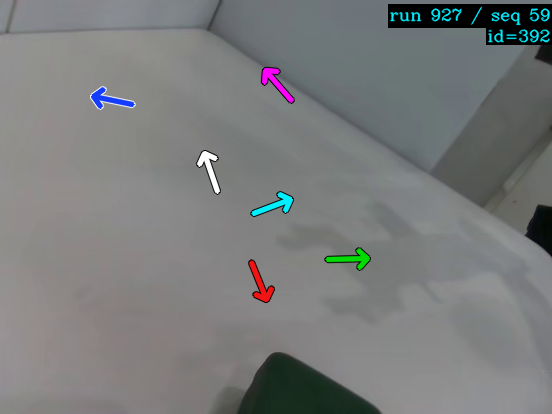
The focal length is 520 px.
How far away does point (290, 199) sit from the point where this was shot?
0.471 m
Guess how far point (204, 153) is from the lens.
0.459 m
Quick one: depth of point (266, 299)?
0.335 m
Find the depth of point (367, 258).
0.456 m
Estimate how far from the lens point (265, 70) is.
0.770 m
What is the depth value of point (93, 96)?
0.437 m
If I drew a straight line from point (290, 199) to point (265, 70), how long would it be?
0.358 m
